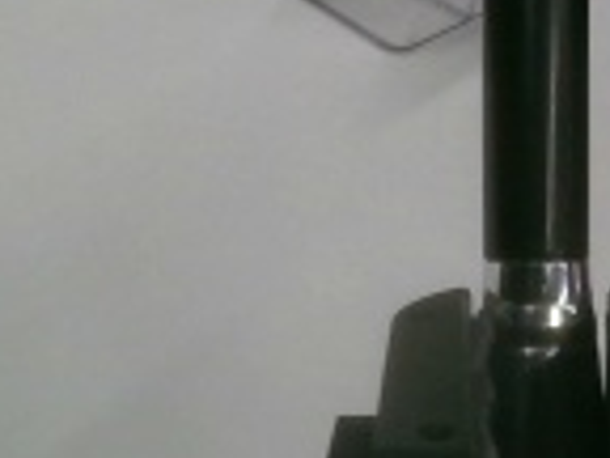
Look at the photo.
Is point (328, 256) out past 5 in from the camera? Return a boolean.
true
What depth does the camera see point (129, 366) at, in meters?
~0.22 m
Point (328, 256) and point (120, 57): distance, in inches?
~4 in
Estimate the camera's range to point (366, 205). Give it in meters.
~0.27 m
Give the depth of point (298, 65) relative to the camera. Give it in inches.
~13 in
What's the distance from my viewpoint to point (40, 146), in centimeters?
~28 cm
